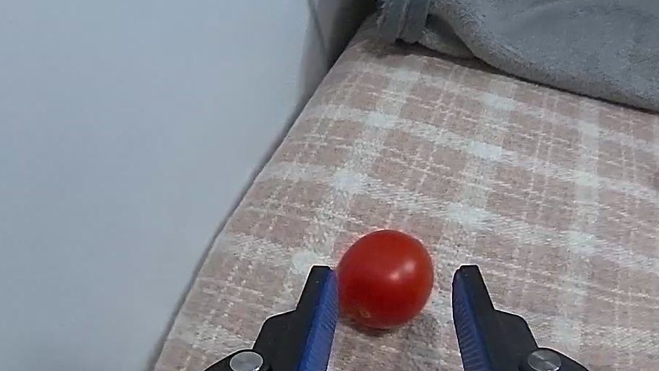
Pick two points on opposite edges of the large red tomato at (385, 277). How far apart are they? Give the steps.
True size ≈ 3.2 cm
Edges: (380, 230), (391, 329)
Apparent size = √((391 − 380)² + (329 − 230)²) = 100 px
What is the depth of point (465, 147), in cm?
19.9
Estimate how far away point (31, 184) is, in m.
0.075
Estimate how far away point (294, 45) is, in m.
0.199
